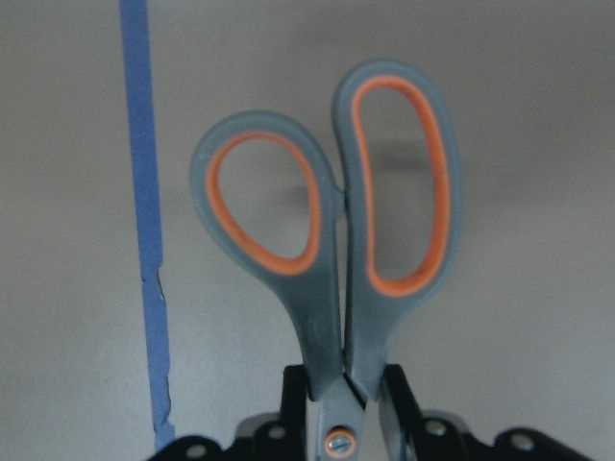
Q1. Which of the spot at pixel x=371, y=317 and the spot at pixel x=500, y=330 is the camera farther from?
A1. spot at pixel x=500, y=330

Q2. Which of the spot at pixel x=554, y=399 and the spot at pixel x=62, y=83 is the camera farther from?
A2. spot at pixel x=554, y=399

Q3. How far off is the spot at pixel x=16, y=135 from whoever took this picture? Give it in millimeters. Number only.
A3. 173

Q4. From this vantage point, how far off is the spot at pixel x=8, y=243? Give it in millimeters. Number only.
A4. 185

